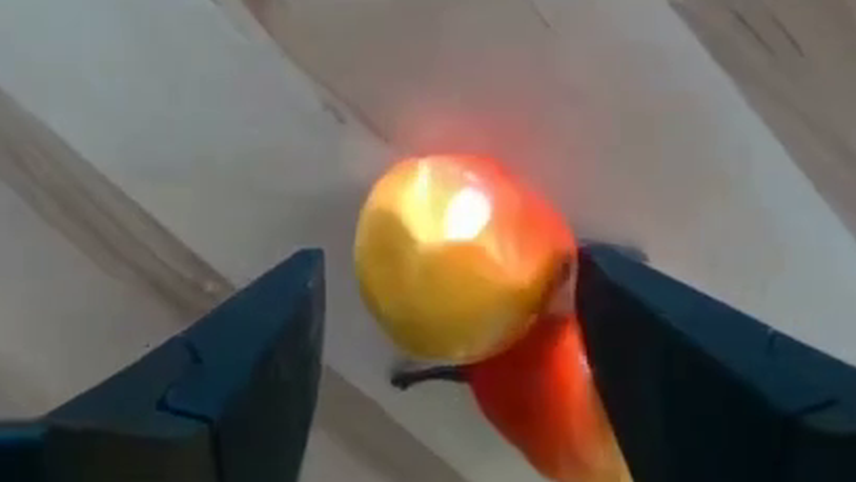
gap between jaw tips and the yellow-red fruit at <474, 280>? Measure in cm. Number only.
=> 1.6
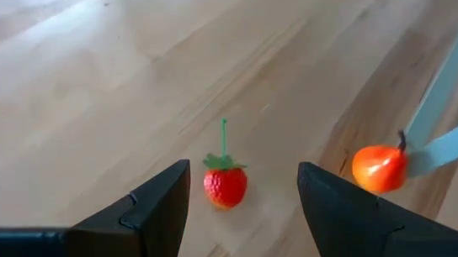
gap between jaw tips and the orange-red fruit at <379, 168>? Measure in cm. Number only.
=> 10.6
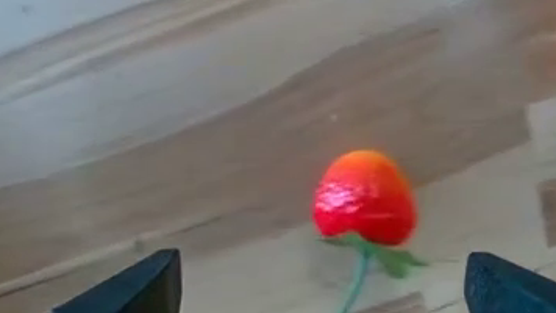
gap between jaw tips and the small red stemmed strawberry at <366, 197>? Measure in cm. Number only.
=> 2.6
